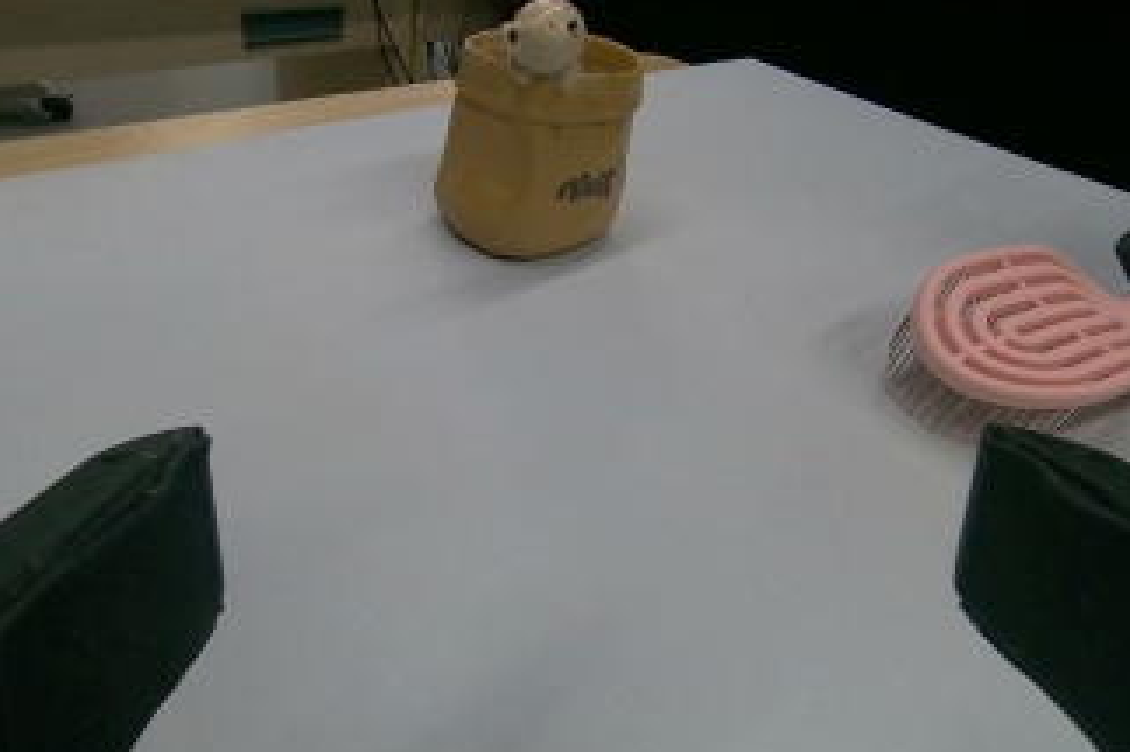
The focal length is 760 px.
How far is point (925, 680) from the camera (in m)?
0.188
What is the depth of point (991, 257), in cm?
30.2
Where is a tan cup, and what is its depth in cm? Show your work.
Position in the image: (530, 176)
Edges: (449, 128), (624, 160)
Size in pixels = √((624 - 449)² + (160 - 128)²) = 178 px
Real size ≈ 7.5 cm
Distance = focal length · real size / size in pixels = 760 · 7.5 / 178 = 32.0 cm
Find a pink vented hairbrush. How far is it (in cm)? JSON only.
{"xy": [1023, 351], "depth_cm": 26.5}
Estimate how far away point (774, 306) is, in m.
0.327
